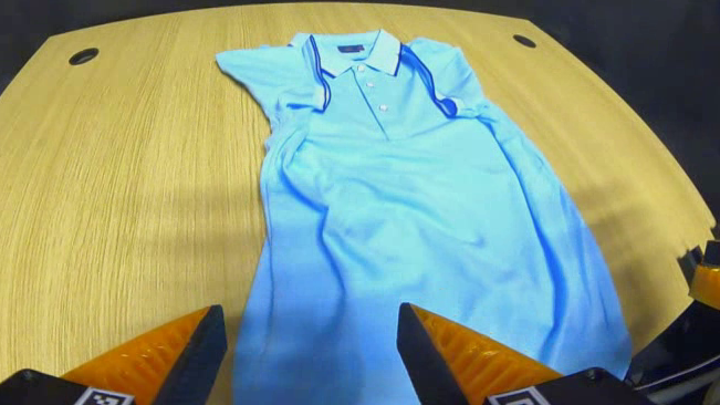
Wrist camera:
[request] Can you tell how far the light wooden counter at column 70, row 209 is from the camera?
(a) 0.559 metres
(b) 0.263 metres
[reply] (b)
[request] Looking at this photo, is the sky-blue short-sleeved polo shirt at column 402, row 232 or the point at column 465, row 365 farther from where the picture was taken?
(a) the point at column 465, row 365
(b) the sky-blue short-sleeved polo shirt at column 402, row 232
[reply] (b)
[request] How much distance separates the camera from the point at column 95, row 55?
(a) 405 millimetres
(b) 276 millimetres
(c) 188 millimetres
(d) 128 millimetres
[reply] (a)
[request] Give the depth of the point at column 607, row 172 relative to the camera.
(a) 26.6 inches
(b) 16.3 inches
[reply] (b)
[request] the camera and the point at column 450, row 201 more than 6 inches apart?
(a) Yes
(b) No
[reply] (a)
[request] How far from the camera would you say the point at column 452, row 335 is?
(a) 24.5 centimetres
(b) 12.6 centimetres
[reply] (b)
